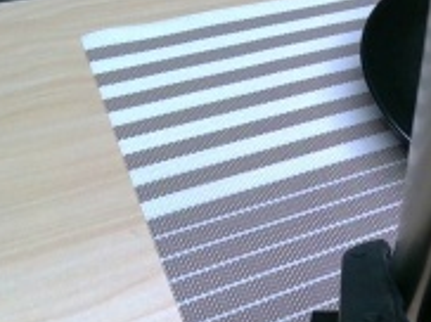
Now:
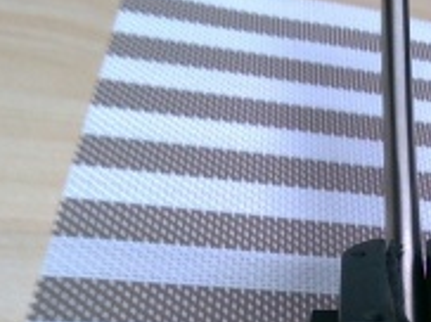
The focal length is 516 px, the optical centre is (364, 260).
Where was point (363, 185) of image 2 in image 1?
[255, 101]
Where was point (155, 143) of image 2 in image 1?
[148, 119]
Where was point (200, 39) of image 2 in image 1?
[138, 61]
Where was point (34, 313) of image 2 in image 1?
[141, 200]
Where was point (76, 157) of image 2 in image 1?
[117, 138]
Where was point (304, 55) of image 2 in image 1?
[196, 49]
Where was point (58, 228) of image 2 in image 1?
[129, 168]
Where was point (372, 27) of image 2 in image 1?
[224, 19]
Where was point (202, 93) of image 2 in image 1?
[156, 88]
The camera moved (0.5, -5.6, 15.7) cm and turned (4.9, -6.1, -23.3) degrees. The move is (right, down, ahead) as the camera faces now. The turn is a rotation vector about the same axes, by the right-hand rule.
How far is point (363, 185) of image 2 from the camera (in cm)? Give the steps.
Match in image 1: (255, 101)
Lens distortion: small
With the camera's turn undone = (255, 101) rotated by (-4.9, 6.1, 23.3) degrees = (372, 130)
Disparity in y = 130 − 185 = -55 px
Pixels from centre = 130 − 260 = -130 px
Depth = (focal length × move down − pixels from centre × move ahead) ÷ disparity = (516 × (-5.6) − (-130) × 15.7) ÷ (-55) = (-2889.6 − (-2041)) ÷ (-55) = -848.6 ÷ (-55) = 15.4 cm
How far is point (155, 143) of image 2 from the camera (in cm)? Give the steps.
Match in image 1: (148, 119)
Lens distortion: small
With the camera's turn undone = (148, 119) rotated by (-4.9, 6.1, 23.3) degrees = (273, 109)
Disparity in x = 273 − 155 = 118 px
Pixels from centre = 273 − 364 = -91 px
Depth = (focal length × move right − pixels from centre × move ahead) ÷ disparity = (516 × 0.5 − (-91) × 15.7) ÷ 118 = (258 − (-1428.7)) ÷ 118 = 1686.7 ÷ 118 = 14.3 cm
